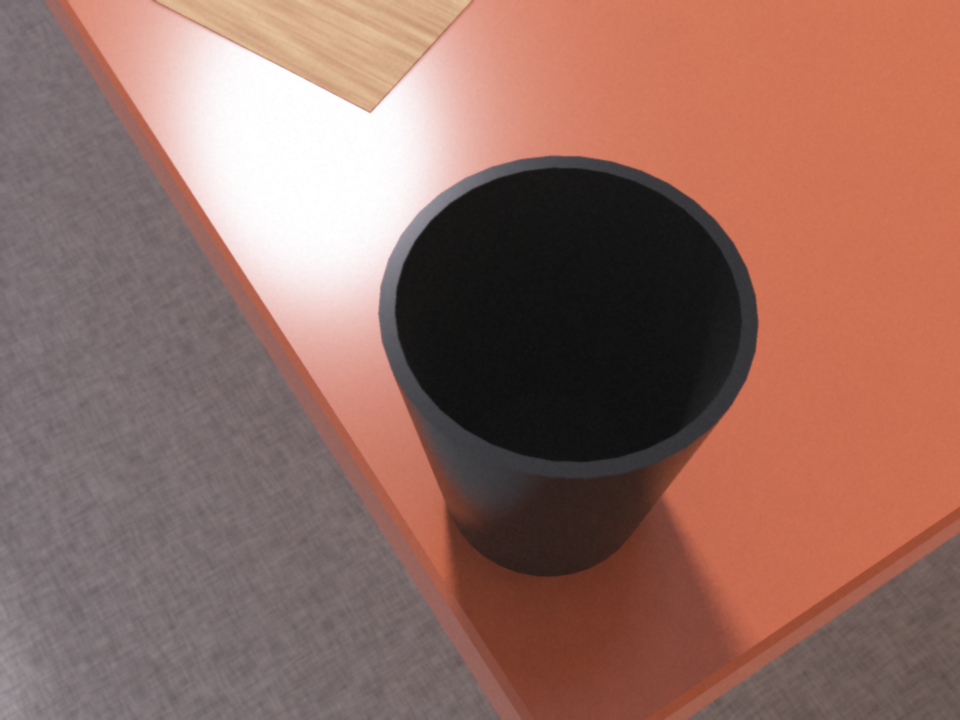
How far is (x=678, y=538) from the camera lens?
28.1 cm

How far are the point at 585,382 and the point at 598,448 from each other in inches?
0.63

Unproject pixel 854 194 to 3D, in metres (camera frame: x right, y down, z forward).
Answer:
(0.102, -0.045, 0.330)

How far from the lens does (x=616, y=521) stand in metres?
0.238

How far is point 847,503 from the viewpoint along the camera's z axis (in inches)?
11.24

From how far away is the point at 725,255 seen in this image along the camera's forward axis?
225 mm

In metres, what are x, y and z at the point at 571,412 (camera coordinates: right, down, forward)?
(0.022, 0.013, 0.292)

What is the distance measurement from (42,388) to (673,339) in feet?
2.971

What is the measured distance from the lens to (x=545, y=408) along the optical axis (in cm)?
29.3

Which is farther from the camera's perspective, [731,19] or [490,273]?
[731,19]

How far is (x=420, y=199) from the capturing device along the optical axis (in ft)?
1.078

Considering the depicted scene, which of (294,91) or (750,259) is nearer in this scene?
(750,259)

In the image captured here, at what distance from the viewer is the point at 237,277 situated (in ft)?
1.043

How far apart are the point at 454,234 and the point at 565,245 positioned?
2.7 centimetres

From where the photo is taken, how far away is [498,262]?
0.253 metres

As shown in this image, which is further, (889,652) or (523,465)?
(889,652)

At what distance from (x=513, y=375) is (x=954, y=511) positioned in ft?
0.357
